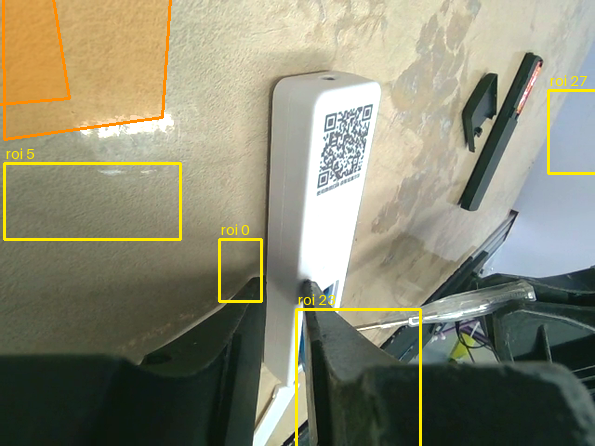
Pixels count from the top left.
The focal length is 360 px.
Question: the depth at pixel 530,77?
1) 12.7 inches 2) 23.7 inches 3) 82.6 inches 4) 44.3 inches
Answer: 1

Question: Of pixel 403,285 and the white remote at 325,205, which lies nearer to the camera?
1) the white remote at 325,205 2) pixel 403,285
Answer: 1

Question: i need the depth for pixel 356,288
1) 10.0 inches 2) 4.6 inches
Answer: 1

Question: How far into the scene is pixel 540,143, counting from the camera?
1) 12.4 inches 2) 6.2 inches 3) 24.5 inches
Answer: 3

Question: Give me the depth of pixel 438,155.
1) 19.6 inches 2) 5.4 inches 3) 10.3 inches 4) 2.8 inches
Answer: 3

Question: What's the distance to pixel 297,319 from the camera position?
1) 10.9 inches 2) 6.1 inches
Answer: 2

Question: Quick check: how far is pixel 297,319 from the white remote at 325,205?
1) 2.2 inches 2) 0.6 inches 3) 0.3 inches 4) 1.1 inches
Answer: 1

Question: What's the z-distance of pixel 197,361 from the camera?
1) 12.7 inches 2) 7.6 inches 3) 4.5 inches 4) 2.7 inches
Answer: 4

